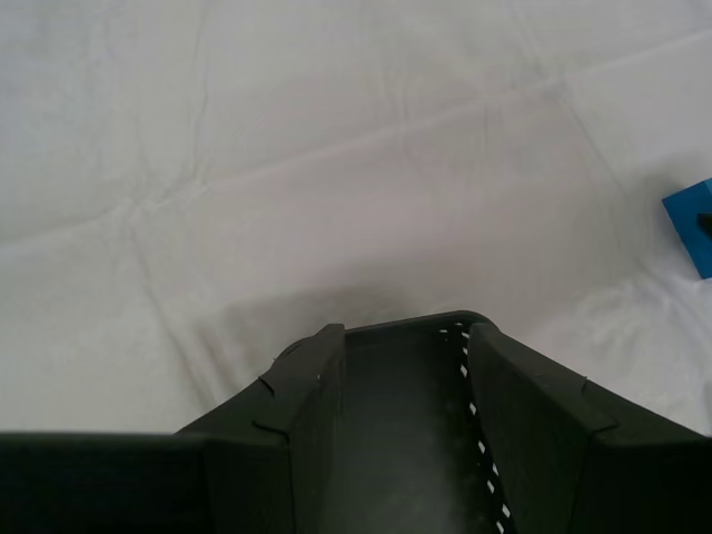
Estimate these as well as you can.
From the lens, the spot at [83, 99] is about 10.6in away.
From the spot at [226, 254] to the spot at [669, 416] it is 12.8in.
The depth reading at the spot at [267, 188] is 11.2in.
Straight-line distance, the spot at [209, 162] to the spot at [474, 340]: 9.3in.
